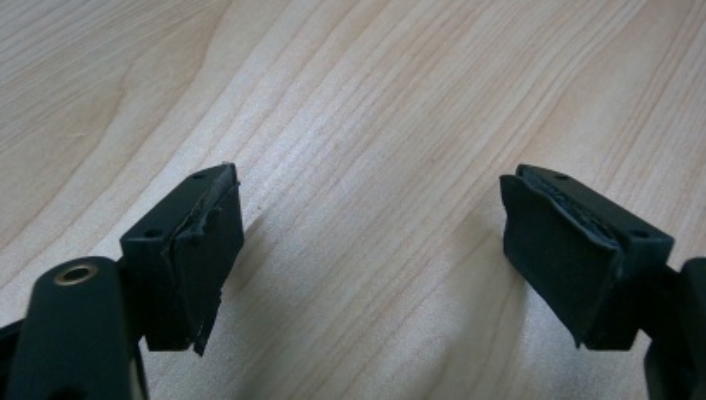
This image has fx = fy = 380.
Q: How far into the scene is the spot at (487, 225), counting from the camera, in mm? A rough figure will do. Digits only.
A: 105
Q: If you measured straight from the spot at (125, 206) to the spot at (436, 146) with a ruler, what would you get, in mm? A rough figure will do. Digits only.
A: 93
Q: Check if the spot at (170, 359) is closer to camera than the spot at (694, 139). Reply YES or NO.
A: YES
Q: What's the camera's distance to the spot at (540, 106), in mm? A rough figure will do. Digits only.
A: 123
